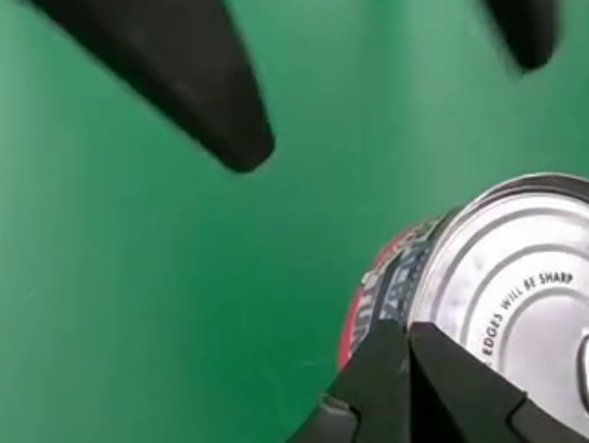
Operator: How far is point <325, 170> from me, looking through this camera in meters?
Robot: About 0.230 m.
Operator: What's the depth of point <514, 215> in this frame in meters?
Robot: About 0.123 m.
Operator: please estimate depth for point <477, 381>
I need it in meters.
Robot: About 0.076 m.
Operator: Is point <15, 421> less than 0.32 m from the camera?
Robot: Yes.
